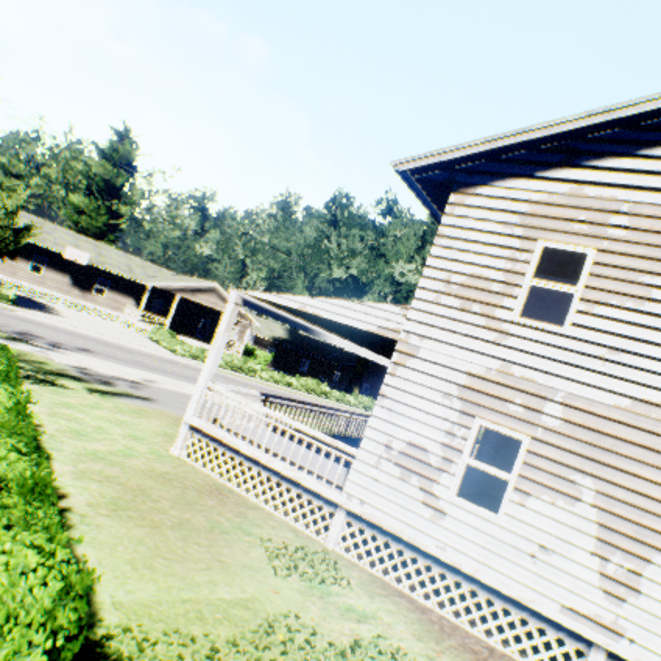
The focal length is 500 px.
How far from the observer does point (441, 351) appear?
9617mm

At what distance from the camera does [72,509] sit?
8.07 meters

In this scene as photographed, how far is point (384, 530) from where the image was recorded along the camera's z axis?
9427 mm

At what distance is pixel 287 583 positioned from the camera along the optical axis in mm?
7774

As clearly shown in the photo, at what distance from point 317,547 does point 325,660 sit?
367 centimetres

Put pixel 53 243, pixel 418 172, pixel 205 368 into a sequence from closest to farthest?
pixel 418 172
pixel 205 368
pixel 53 243

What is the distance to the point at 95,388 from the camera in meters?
17.5

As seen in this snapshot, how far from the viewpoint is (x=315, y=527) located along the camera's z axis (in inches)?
403

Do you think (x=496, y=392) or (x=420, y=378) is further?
(x=420, y=378)

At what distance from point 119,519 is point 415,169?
854 cm

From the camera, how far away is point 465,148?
32.4 ft

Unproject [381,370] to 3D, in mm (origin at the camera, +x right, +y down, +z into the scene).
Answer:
(6881, 5385, 65370)

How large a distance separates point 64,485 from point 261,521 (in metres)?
3.59

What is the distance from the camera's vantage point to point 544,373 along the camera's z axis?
27.7 feet

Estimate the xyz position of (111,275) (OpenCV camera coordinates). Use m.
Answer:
(-19.69, -4.86, 47.90)

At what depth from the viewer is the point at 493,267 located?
31.1ft

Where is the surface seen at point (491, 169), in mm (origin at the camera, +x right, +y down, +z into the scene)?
(3285, -3233, 10029)

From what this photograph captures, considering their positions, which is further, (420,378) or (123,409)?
(123,409)

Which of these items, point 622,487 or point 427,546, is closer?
point 622,487

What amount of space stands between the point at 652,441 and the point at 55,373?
58.1 feet

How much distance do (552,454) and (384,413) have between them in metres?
3.31

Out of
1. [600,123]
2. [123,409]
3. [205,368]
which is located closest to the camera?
[600,123]

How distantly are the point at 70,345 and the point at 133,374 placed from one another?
4803 mm
